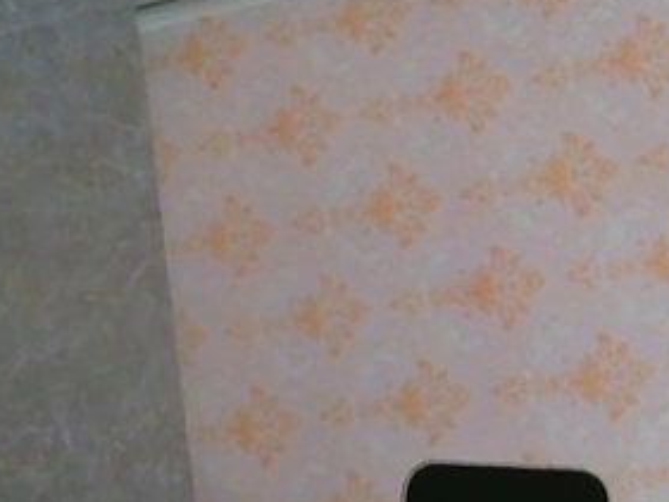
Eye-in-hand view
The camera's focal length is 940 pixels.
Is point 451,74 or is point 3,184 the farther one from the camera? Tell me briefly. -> Point 451,74 is further away.
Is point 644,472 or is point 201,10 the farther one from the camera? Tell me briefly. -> Point 201,10 is further away.
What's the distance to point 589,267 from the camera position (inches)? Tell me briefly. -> Roughly 25.3 inches from the viewpoint.
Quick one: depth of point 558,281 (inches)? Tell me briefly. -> I'd estimate 25.4 inches.
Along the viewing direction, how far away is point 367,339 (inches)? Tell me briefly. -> I'd say 26.3 inches.
